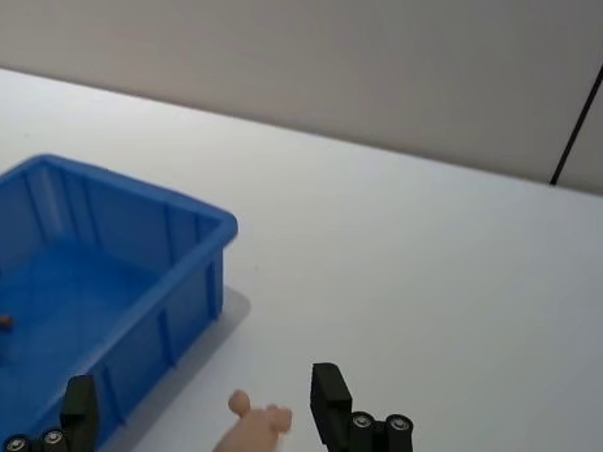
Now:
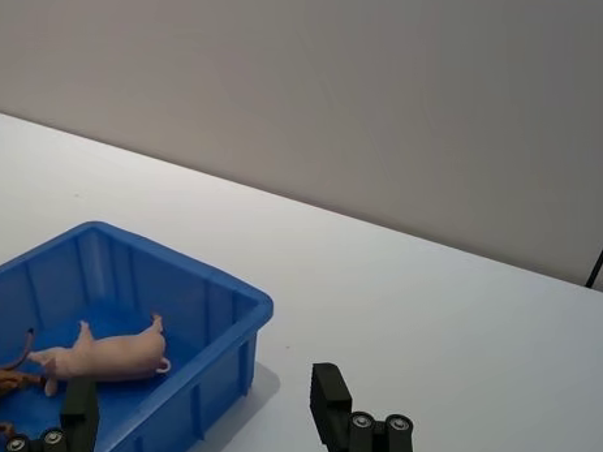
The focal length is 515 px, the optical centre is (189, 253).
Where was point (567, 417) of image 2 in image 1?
[535, 311]
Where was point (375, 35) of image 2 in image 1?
out of view
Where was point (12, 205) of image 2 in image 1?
out of view
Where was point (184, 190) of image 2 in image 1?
[140, 120]
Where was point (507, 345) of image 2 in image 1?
[476, 248]
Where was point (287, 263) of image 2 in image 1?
[251, 186]
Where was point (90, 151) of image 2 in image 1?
[38, 88]
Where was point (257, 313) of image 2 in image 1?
[220, 232]
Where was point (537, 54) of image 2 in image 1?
out of view
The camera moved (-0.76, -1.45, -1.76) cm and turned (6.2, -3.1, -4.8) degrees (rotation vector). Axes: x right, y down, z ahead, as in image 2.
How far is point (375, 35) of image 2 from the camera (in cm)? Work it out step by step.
In image 1: out of view, so can't triangulate
Depth by eye ~ 46.3 cm
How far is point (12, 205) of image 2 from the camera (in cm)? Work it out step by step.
In image 1: out of view, so can't triangulate
Depth by eye ~ 60.6 cm
